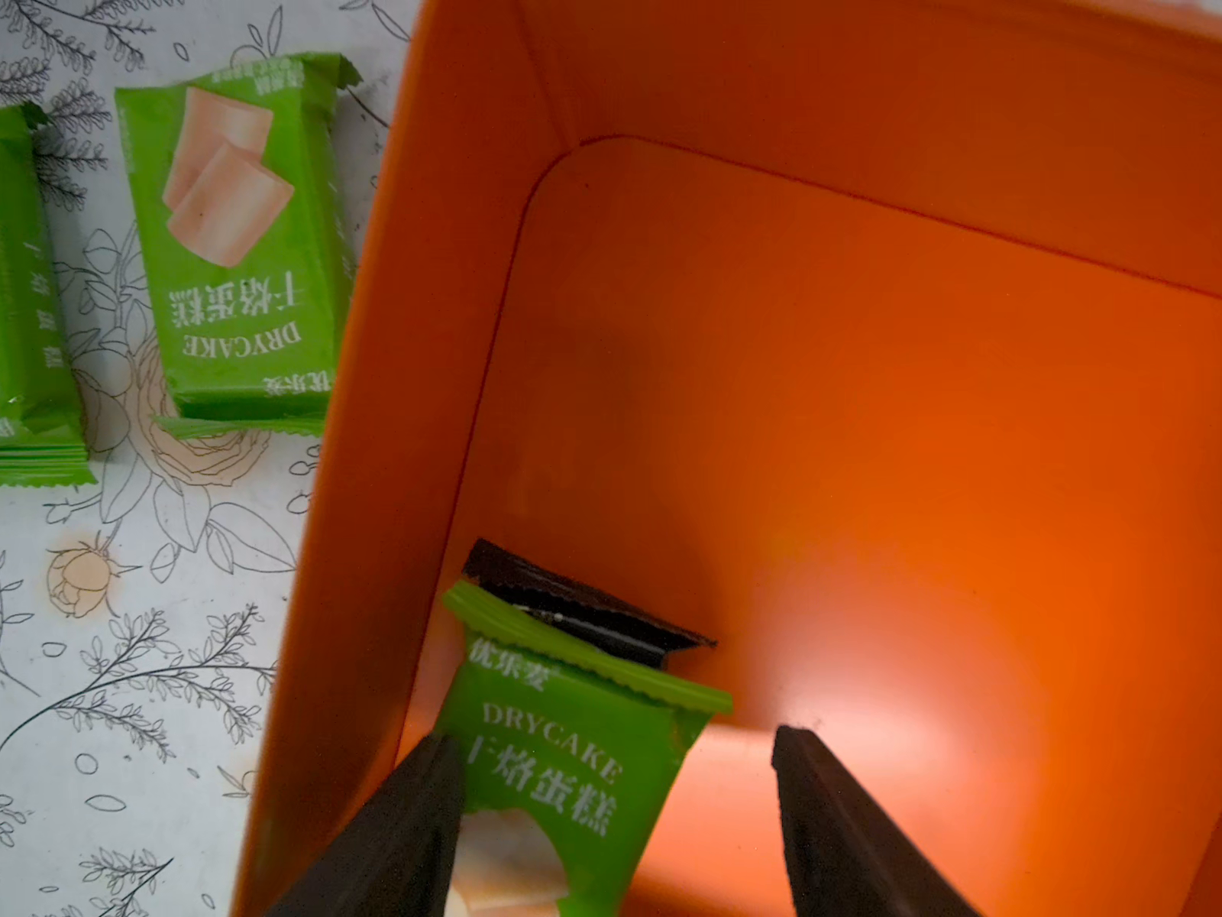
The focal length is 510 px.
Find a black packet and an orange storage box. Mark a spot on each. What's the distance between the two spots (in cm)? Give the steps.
Black packet: pixel (582, 616), depth ≈ 10.5 cm
Orange storage box: pixel (900, 413), depth ≈ 11.4 cm
Gap in the image plane ≈ 8.0 cm
Depth gap = 11.4 - 10.5 = 0.9 cm
Straight-line distance = sqrt(gap in the image plane^2 + depth gap^2) = sqrt(8.0^2 + 0.9^2) = 8.1 cm
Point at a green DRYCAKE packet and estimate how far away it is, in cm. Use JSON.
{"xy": [582, 708], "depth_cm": 8.9}
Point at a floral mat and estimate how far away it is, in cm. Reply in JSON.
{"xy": [106, 636], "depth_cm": 13.6}
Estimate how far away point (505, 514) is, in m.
0.122
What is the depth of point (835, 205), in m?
0.111
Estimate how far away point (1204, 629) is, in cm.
11.2
